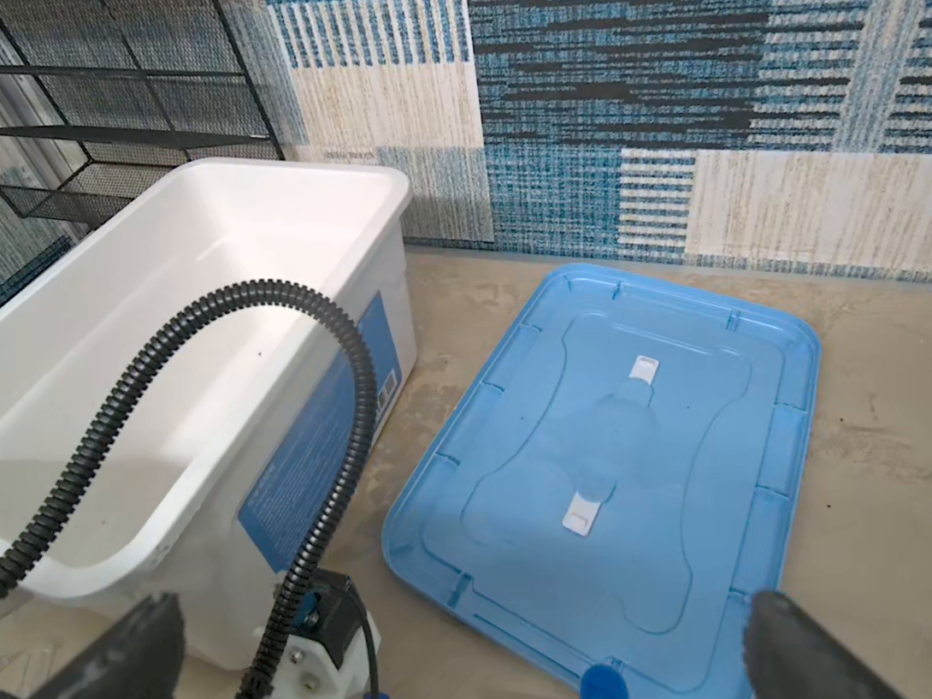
estimated depth of the lid located at <591, 516> (mm)	406
the lid located at <591, 516> sideways correction (mm; positive means right)	+92
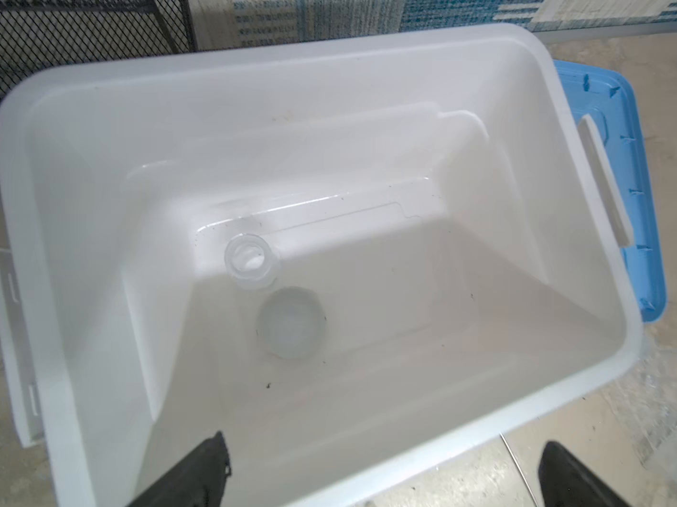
estimated depth of the white tub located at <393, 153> (mm)	321
the white tub sideways correction (mm; count right as positive)	+15
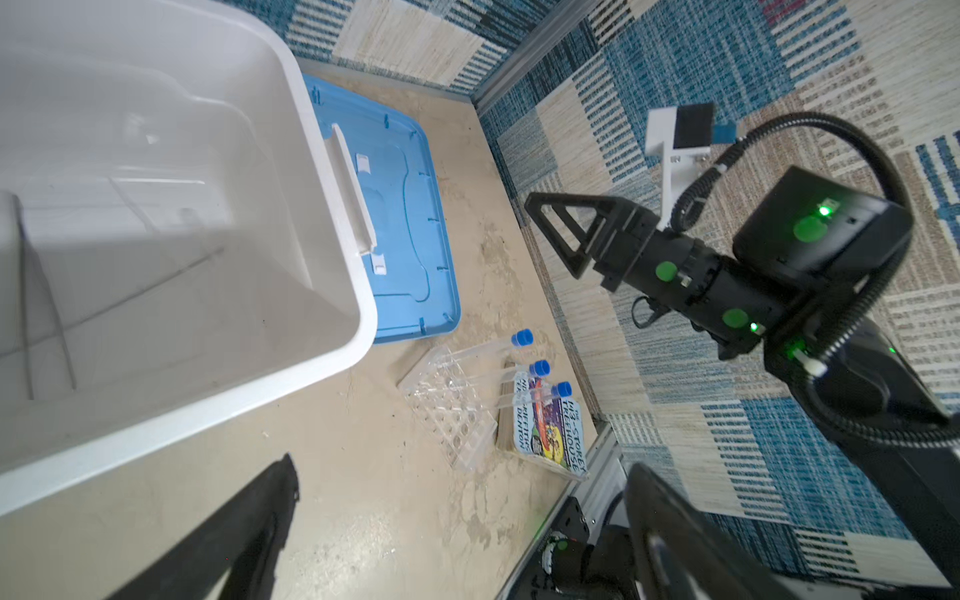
estimated depth of the white plastic storage bin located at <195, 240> (mm)	318
the white plastic storage bin sideways correction (mm; positive means right)	-247
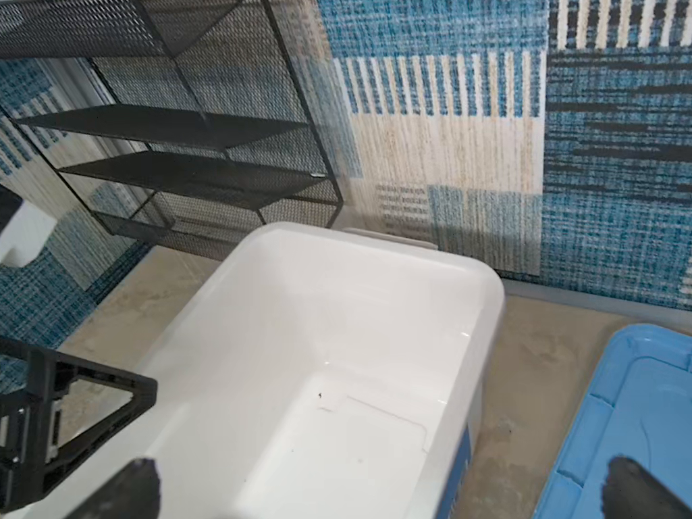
estimated depth of the white tub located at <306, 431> (mm)	454
the white tub sideways correction (mm; use signs: + is right)	-72
